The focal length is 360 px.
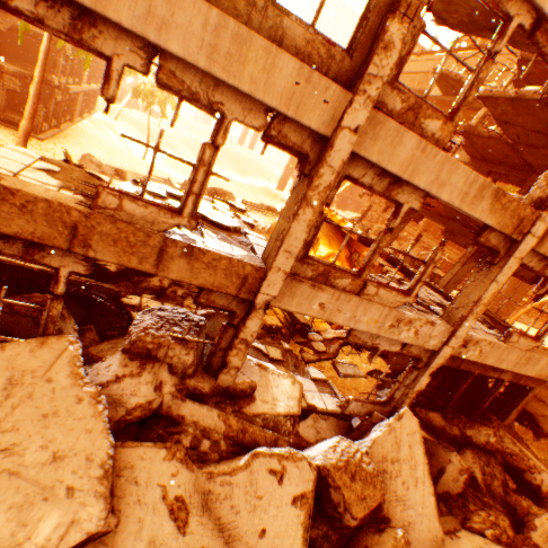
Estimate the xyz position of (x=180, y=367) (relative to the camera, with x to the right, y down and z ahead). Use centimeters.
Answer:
(-174, 176, 673)

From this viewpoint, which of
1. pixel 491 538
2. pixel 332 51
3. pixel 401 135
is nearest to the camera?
pixel 332 51

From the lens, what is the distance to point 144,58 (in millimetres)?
4644

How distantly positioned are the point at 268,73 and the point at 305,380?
23.2 ft

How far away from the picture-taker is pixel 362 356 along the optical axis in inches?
493

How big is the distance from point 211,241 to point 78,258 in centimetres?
206

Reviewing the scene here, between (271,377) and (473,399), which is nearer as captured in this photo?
(271,377)

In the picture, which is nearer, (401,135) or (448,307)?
(401,135)

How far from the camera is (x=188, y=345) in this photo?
6.78 meters

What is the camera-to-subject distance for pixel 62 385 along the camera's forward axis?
197 inches

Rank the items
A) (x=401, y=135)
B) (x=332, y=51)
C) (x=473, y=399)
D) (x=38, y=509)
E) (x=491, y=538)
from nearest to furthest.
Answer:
(x=38, y=509)
(x=332, y=51)
(x=401, y=135)
(x=491, y=538)
(x=473, y=399)

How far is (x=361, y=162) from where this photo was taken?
6046 mm

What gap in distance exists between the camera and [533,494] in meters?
9.38

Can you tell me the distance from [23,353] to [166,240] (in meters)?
2.52

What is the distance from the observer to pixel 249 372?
327 inches

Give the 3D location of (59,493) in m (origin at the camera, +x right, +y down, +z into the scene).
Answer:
(-2.51, 2.58, 4.15)

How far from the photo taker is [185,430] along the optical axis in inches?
250

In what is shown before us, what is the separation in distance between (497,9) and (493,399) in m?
9.88

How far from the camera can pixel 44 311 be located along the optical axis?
229 inches

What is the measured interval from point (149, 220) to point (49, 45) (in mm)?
17230

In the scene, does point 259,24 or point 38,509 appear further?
point 259,24

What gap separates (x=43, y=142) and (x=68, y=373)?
24.2m

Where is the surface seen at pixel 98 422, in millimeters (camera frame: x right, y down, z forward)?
(-2406, 2047, 4898)
